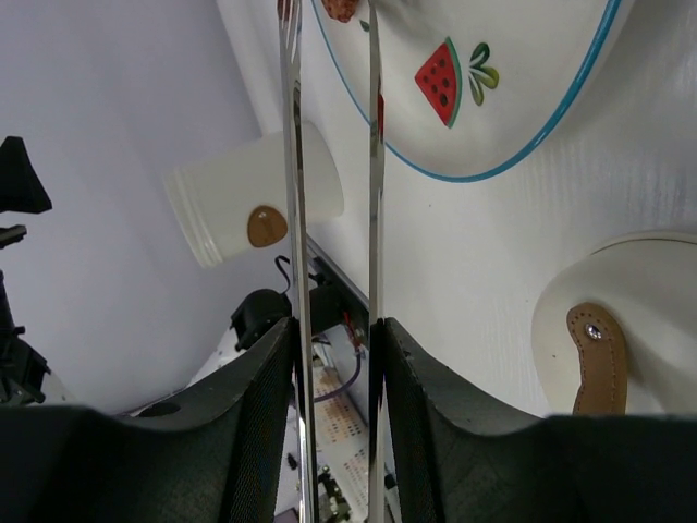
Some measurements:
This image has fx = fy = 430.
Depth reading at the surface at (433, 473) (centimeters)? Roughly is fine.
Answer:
7 cm.
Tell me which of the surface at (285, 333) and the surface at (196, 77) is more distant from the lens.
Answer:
The surface at (196, 77).
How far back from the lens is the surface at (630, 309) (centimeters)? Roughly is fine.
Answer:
12 cm.
